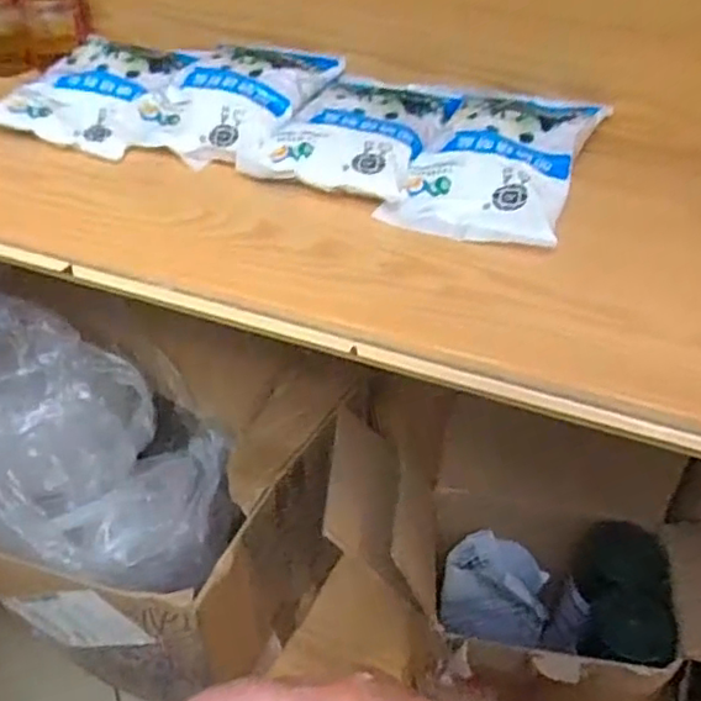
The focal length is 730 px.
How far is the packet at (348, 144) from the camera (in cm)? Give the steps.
Edge pixels: (237, 167), (461, 98)
Real size ≈ 17.5 cm
Size in pixels = √((461 - 237)² + (167 - 98)²) = 234 px
Distance from the camera = focal length × real size / size in pixels = 730 × 17.5 / 234 = 54.6 cm
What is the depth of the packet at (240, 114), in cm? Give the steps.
Edge pixels: (136, 136), (344, 62)
Real size ≈ 17.3 cm
Size in pixels = √((344 - 136)² + (136 - 62)²) = 221 px
Distance from the camera = focal length × real size / size in pixels = 730 × 17.3 / 221 = 57.1 cm
